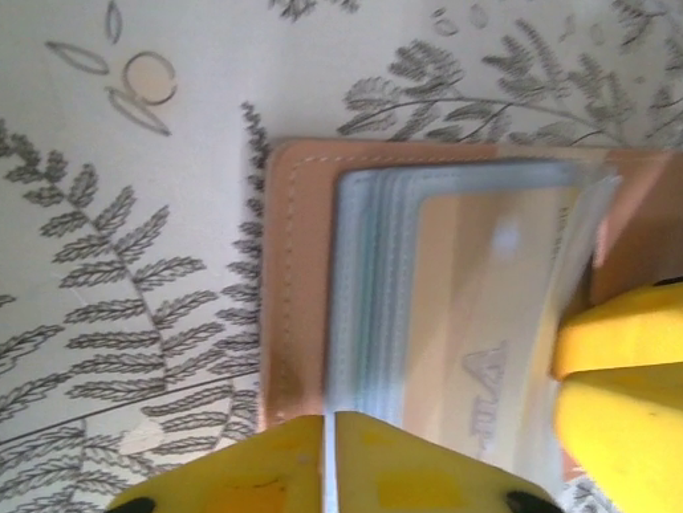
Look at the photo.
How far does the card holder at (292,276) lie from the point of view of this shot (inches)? I'd say 3.6 in.
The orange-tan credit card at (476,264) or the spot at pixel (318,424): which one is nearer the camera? The spot at pixel (318,424) is the nearer one.
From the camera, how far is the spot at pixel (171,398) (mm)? It's roughly 88 mm from the lens.
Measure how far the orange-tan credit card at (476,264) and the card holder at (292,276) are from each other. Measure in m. About 0.044 m apart.
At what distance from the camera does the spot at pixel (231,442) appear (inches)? Around 3.8 in.
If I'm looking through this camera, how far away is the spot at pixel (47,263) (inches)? Roughly 2.8 in.
